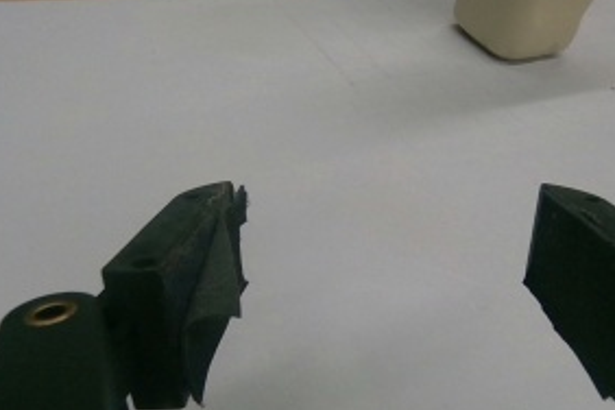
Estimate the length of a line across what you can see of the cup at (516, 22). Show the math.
Physical span ≈ 9.2 cm
Endpoints: (456, 22), (579, 22)
Apparent span = 579 − 456 = 123 px
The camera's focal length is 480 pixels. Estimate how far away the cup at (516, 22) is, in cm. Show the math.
Distance from the camera = focal length × physical span / apparent span = 480 × 9.2 / 123 = 35.9 cm
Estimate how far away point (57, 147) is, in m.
0.232
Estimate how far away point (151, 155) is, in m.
0.239
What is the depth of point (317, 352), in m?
0.181
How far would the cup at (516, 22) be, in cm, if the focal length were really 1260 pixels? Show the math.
Distance from the camera = focal length × physical span / apparent span = 1260 × 9.2 / 123 = 94.2 cm
